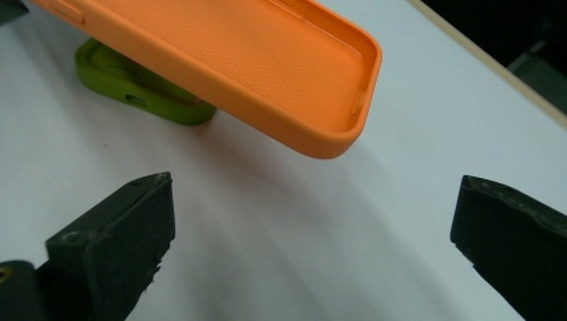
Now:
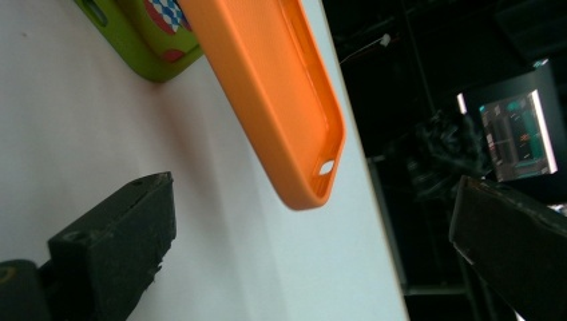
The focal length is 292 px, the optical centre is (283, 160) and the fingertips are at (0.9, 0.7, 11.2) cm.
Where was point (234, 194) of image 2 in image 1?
[319, 179]
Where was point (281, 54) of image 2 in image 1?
[262, 28]
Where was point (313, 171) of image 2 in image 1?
[352, 108]
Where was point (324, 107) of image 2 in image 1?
[345, 40]
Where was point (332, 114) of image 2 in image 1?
[358, 40]
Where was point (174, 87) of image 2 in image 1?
[219, 119]
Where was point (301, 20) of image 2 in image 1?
out of view
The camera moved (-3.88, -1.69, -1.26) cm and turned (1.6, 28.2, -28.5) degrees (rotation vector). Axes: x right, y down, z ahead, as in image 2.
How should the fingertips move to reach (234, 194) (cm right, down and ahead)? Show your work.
In image 1: (319, 179)
Lens distortion: small
With the camera's turn undone = (319, 179) rotated by (-1.6, -28.2, 28.5) degrees = (159, 167)
Disparity in x = 159 - 234 = -75 px
Pixels from centre = 159 - 283 = -124 px
Depth = (focal length * move right - pixels from centre * move ahead) / disparity = (292 * (-3.88) - (-124) * (-1.26)) / (-75) = (-1132.96 - 156.24) / (-75) = -1289.2 / (-75) = 17.2 cm
Right of the camera = (x - centre x) * depth / focal length = (234 - 283) * 17.2 / 292 = -2.9 cm
Down from the camera = (y - centre y) * depth / focal length = (194 - 160) * 17.2 / 292 = 2.0 cm
Offset = (right, down, depth) - fingertips = (-2.9, 2.0, 17.2) - (0.9, 0.7, 11.2) = (-3.8, 1.3, 6.0) cm
Between the fingers? no
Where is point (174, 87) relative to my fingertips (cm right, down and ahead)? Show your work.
In image 1: (219, 119)
Lens distortion: small
With the camera's turn undone = (219, 119) rotated by (-1.6, -28.2, 28.5) degrees = (79, 45)
Disparity in x = 79 - 174 = -95 px
Pixels from centre = 79 - 283 = -204 px
Depth = (focal length * move right - pixels from centre * move ahead) / disparity = (292 * (-3.88) - (-204) * (-1.26)) / (-95) = (-1132.96 - 257.04) / (-95) = -1390 / (-95) = 14.6 cm
Right of the camera = (x - centre x) * depth / focal length = (174 - 283) * 14.6 / 292 = -5.4 cm
Down from the camera = (y - centre y) * depth / focal length = (87 - 160) * 14.6 / 292 = -3.6 cm
Offset = (right, down, depth) - fingertips = (-5.4, -3.6, 14.6) - (0.9, 0.7, 11.2) = (-6.3, -4.3, 3.4) cm
Between the fingers? no
